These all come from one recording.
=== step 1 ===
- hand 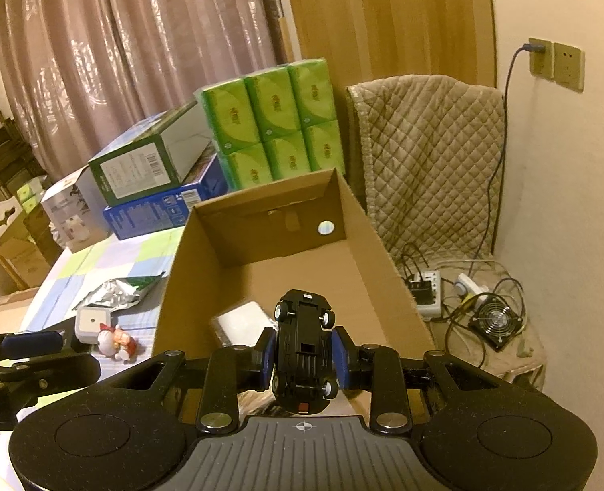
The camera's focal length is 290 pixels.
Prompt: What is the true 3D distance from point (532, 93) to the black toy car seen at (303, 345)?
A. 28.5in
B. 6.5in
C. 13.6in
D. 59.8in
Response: A.

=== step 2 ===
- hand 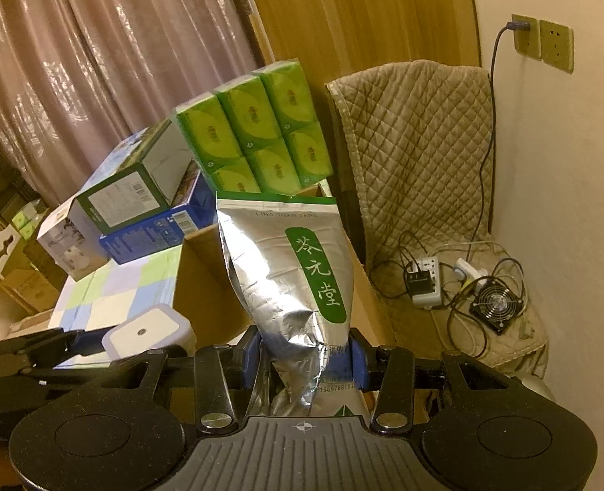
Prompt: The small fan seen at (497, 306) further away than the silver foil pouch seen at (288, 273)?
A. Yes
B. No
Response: A.

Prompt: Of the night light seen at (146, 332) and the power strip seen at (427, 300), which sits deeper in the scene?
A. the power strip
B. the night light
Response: A.

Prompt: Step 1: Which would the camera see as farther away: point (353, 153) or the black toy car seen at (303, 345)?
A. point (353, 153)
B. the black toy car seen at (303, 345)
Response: A.

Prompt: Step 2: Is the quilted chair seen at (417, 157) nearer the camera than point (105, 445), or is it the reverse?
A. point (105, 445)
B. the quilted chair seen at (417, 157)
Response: A.

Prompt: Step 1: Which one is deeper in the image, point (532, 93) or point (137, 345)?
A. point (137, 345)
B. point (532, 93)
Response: B.

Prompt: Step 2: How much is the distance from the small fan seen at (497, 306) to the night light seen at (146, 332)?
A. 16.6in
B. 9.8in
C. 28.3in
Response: C.

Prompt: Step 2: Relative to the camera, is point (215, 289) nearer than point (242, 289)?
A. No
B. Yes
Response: A.

